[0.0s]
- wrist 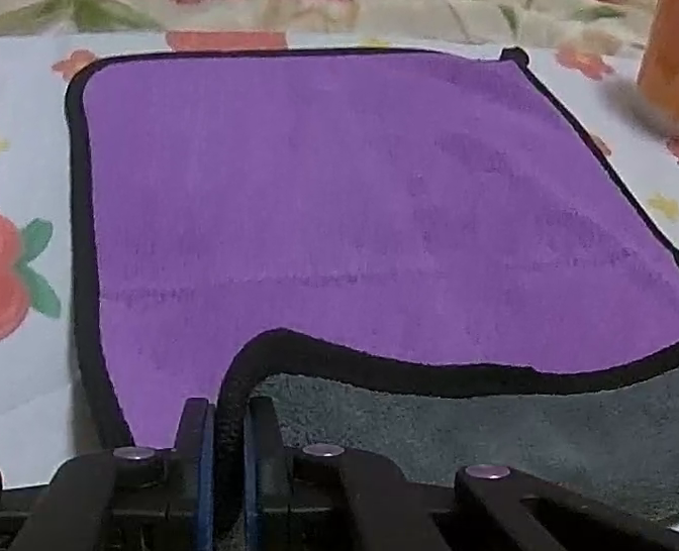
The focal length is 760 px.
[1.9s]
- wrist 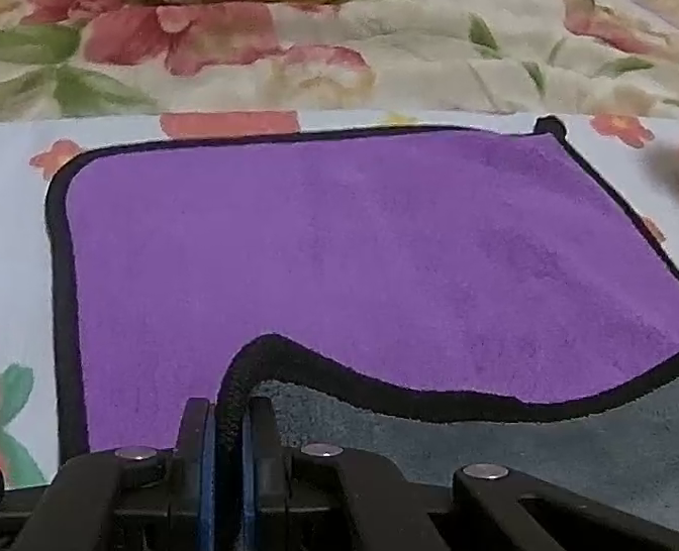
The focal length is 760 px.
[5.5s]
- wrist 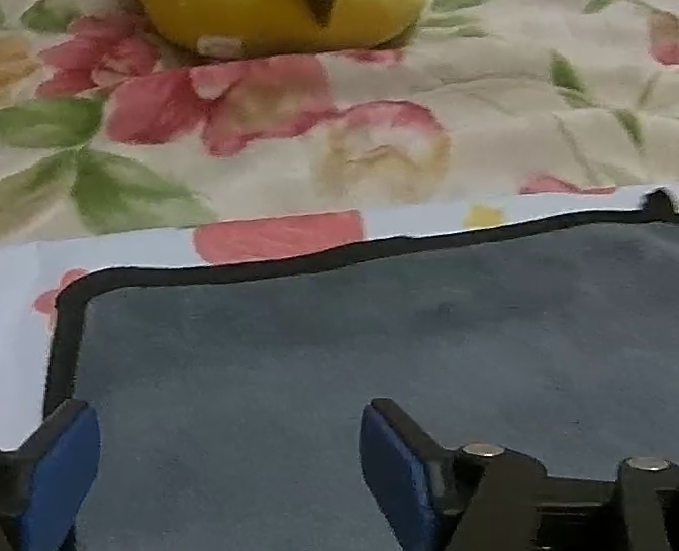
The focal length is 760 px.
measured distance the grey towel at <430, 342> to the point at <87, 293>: 5 inches
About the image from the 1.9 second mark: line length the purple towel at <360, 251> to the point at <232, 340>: 3 inches
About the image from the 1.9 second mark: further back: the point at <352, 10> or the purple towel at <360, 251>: The point at <352, 10>
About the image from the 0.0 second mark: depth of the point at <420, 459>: 8 inches
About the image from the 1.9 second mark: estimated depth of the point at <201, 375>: 10 inches
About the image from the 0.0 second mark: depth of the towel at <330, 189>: 13 inches
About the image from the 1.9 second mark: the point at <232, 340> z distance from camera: 11 inches
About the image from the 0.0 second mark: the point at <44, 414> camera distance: 9 inches
